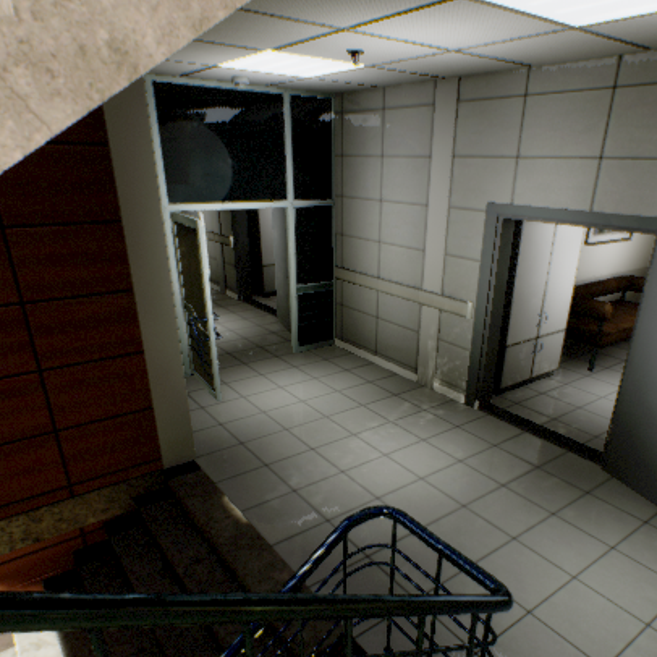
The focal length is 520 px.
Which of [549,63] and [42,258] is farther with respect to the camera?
[549,63]

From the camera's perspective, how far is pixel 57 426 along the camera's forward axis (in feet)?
13.4

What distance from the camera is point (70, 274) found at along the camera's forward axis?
393 centimetres

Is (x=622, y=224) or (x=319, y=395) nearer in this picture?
(x=622, y=224)

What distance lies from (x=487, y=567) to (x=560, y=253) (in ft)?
13.1

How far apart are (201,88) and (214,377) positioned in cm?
312

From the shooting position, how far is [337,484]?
433 centimetres

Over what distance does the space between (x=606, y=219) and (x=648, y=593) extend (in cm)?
287

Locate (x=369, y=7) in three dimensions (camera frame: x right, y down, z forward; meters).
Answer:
(0.24, -1.69, 3.06)

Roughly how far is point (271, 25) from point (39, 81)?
8.51 feet

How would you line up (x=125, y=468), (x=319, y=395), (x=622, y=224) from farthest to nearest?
(x=319, y=395), (x=125, y=468), (x=622, y=224)

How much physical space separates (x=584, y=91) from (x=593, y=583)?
376 centimetres

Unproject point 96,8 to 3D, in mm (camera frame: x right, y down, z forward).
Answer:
(-523, -711, 1348)

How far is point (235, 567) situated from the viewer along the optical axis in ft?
11.2

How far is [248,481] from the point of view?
441cm

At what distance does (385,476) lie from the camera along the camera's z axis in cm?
443

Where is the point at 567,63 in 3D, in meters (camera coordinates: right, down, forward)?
(1.95, -2.10, 4.43)

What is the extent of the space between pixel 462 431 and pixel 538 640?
2.60 meters

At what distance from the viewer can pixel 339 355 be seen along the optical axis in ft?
24.6

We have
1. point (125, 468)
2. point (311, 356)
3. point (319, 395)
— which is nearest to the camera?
point (125, 468)

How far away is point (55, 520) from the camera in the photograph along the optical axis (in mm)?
4184

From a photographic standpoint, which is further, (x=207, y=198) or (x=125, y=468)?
(x=207, y=198)

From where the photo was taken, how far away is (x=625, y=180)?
412 centimetres
